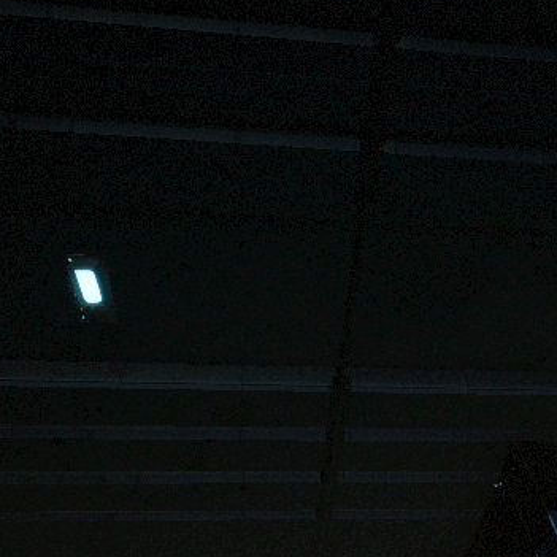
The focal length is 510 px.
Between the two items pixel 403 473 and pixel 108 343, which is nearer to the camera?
pixel 108 343

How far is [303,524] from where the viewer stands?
26.6 ft

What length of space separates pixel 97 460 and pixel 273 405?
267cm

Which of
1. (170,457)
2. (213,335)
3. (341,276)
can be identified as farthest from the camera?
(170,457)

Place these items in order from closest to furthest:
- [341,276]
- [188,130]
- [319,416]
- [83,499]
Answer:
[188,130]
[341,276]
[319,416]
[83,499]

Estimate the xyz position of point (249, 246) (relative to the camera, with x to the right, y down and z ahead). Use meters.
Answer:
(-0.30, -0.34, 5.70)

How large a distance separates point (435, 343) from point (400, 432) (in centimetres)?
156

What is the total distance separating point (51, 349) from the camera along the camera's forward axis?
6529 millimetres

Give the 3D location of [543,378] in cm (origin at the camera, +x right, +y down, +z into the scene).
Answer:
(369, 140, 670)

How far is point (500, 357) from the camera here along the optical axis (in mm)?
6480

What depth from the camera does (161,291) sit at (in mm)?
6035

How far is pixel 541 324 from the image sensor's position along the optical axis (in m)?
6.18

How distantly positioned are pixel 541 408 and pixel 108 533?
22.6ft

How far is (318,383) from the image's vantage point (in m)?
6.58

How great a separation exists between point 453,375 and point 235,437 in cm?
312

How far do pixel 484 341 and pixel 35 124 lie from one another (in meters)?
5.53

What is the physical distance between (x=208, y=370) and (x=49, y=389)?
75.9 inches

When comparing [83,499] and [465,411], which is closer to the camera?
[465,411]

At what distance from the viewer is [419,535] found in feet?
27.2

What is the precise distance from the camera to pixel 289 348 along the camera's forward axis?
21.2ft

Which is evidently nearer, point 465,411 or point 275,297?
point 275,297

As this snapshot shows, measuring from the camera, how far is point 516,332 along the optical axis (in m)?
6.25

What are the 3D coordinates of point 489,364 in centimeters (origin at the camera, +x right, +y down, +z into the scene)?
(284, 116, 654)
